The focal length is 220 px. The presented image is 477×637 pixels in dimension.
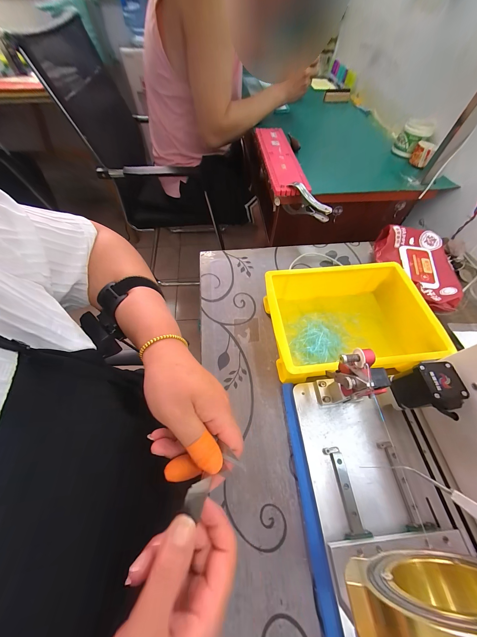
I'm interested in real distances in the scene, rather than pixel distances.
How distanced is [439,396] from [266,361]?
8.39 inches

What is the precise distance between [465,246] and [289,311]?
44.8 cm

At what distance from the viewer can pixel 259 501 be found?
0.269 metres

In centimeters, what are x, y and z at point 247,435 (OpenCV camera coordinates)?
(1.3, 16.5, 30.6)

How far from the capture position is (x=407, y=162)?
1.824 ft

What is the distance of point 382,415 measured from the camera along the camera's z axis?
303mm

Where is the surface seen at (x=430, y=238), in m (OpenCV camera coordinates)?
(0.387, -0.160, 0.436)

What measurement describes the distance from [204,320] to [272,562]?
0.330 meters

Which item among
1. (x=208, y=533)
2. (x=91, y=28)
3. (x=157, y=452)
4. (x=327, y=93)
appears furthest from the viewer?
(x=91, y=28)

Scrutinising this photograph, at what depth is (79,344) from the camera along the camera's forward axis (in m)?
0.210

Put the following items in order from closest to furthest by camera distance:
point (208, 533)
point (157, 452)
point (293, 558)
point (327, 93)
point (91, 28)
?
point (208, 533), point (157, 452), point (293, 558), point (327, 93), point (91, 28)

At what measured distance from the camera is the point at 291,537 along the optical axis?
25.4cm

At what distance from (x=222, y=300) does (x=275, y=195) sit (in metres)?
0.269

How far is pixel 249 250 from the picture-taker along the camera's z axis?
0.495 m

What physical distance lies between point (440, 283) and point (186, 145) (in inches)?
34.67

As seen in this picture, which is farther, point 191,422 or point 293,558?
point 293,558

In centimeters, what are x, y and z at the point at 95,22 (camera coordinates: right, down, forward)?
(-64.4, -133.3, 97.8)

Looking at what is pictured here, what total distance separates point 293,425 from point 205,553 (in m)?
0.176

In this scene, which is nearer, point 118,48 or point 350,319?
point 350,319

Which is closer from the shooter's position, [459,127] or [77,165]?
[459,127]

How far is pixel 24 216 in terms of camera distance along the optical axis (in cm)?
21.4

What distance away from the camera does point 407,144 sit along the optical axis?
0.541 metres

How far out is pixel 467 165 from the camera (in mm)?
468
